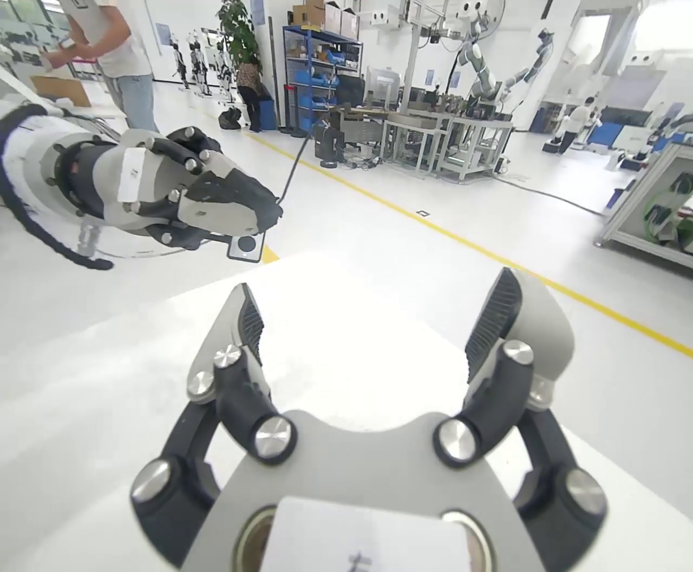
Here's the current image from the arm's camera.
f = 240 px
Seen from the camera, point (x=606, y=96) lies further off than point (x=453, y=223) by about 2.05 meters.
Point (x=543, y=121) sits 5.21 meters from the camera.
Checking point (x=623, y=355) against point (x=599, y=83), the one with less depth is point (x=623, y=355).
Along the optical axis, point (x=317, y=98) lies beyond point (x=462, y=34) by 1.38 meters.
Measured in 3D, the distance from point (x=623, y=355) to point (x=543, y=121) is 5.80 meters.
